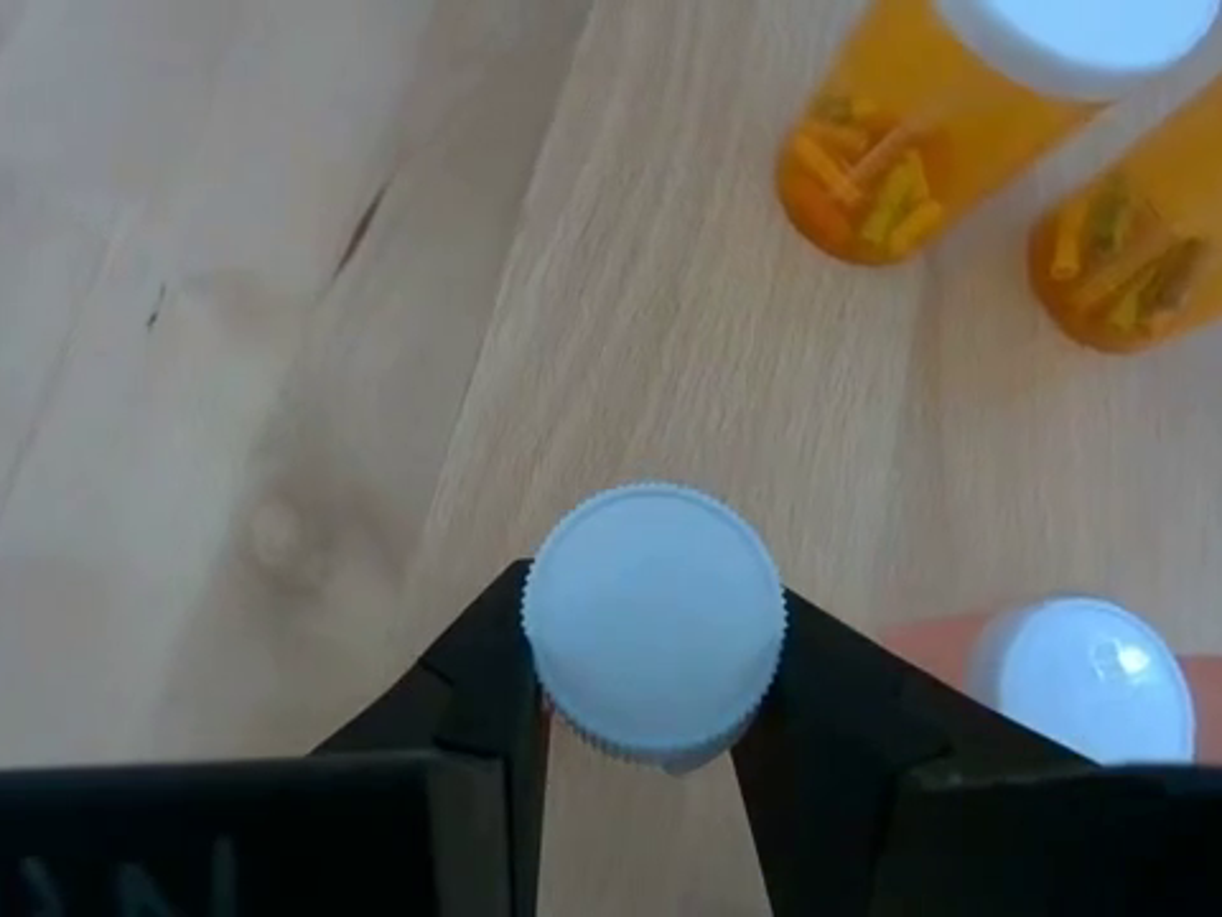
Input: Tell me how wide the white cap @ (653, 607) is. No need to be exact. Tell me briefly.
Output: The white cap @ (653, 607) is roughly 1 inch across.
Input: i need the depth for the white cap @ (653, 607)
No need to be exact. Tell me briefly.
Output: The white cap @ (653, 607) appears at a camera distance of 3 inches.
